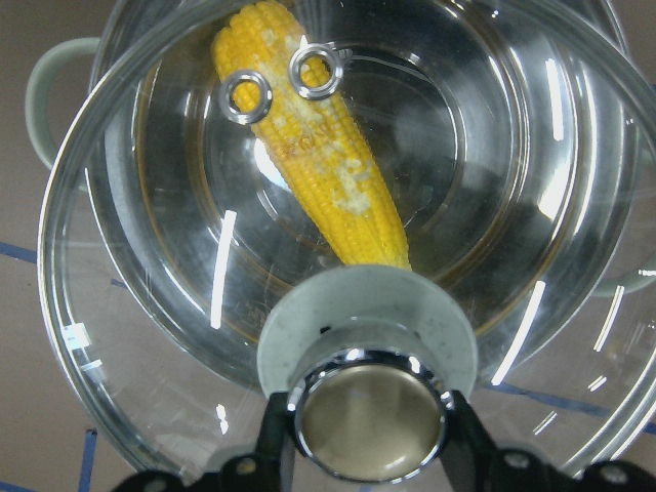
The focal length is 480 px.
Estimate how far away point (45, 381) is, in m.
0.40
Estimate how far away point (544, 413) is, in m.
0.38
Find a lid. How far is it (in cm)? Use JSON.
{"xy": [490, 120], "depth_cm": 27.9}
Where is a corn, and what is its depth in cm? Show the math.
Pixel: (315, 144)
Edge pixels: (276, 166), (354, 122)
Apparent size = √((354 - 276)² + (166 - 122)²) = 90 px
Real size ≈ 4.6 cm
Depth = focal length · real size / apparent size = 480 · 4.6 / 90 = 24.5 cm
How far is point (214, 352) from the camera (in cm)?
26.3
